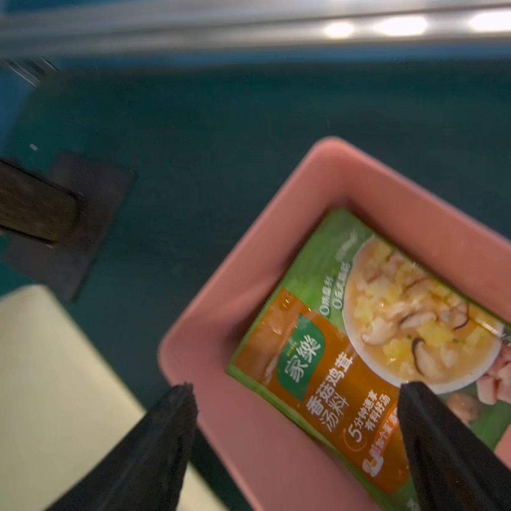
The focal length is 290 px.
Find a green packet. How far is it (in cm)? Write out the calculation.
Location: (360, 325)
Endpoints: (329, 448), (443, 282)
Span in pixels = sqrt((443 - 329)^2 + (448 - 282)^2) = 201 px
Real span ≈ 11.9 cm
Distance = focal length * real span / span in pixels = 290 * 11.9 / 201 = 17.2 cm
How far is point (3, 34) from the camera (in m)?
0.363
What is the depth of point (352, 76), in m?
0.287
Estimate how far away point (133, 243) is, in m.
0.305
